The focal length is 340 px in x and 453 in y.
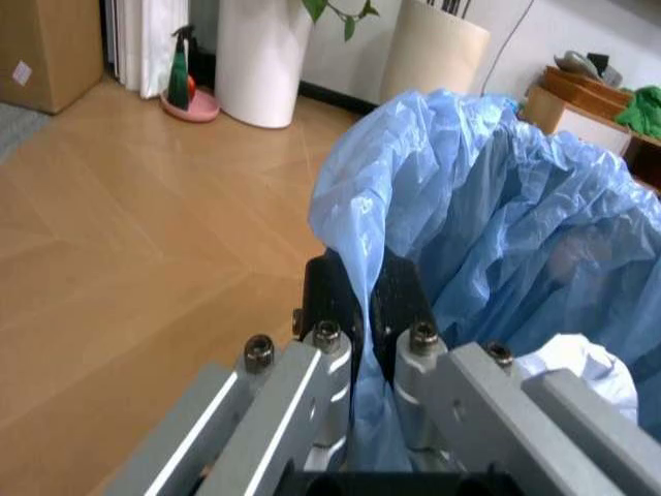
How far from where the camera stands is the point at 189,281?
0.72 metres

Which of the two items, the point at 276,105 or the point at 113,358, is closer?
the point at 113,358

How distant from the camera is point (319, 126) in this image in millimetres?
1552

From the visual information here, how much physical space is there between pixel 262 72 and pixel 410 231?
1.24 metres

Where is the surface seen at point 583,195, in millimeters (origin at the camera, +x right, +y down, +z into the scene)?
(138, -22, 181)

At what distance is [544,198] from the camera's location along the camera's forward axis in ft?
0.59

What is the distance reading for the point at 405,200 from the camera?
16.2 centimetres

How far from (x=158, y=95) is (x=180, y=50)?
0.584 feet

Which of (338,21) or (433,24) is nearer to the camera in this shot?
(433,24)

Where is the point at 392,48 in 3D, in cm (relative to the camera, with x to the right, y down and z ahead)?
(28.6, -66.6, 148.1)

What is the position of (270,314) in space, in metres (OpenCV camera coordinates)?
(-0.126, 0.106, 0.732)

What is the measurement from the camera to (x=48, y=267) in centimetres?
64.2

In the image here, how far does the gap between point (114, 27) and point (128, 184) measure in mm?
575

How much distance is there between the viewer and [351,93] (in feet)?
5.82

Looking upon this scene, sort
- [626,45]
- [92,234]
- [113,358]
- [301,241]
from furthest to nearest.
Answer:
[626,45] → [301,241] → [92,234] → [113,358]

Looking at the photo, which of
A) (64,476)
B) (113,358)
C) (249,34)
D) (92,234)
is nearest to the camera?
(64,476)

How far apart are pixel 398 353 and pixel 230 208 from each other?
91.2 cm

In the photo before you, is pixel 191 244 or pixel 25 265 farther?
pixel 191 244

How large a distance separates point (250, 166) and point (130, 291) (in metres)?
0.56

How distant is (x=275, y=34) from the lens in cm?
121.9

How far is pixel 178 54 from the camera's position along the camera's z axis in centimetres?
115.4

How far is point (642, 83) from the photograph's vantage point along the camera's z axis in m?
2.16

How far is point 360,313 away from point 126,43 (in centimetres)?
139.1
